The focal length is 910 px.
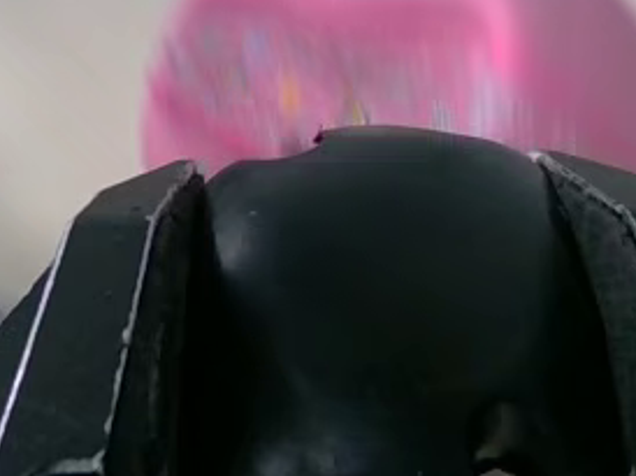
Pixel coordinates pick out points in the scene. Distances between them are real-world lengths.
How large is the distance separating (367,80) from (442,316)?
18.2cm

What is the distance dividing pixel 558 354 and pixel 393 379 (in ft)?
0.048

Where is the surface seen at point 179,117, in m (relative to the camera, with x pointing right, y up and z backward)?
(-0.047, 0.041, -0.303)

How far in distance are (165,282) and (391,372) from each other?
0.020 metres

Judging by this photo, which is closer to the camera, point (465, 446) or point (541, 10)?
point (465, 446)

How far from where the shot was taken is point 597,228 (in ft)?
0.261

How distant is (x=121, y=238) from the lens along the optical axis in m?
0.073

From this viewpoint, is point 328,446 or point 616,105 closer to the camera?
point 328,446

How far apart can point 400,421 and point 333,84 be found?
0.194 metres

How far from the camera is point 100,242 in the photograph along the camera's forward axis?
0.240 feet

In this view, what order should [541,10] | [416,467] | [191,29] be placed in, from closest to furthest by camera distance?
[416,467]
[541,10]
[191,29]

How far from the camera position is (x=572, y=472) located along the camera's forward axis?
0.076 m

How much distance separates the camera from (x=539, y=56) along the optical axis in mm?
241

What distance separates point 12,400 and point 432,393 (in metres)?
0.032

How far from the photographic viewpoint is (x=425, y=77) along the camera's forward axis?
238 mm

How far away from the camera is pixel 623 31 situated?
0.856 ft

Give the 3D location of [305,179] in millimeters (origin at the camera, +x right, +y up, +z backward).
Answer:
(-1, 6, -87)

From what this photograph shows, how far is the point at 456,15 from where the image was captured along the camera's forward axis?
23.9 centimetres

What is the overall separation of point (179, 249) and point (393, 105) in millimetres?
173

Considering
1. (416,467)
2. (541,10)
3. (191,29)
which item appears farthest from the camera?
(191,29)

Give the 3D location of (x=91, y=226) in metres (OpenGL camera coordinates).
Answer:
(-0.019, 0.001, -0.075)

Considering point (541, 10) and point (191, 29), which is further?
point (191, 29)

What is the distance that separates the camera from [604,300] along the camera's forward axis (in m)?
0.079
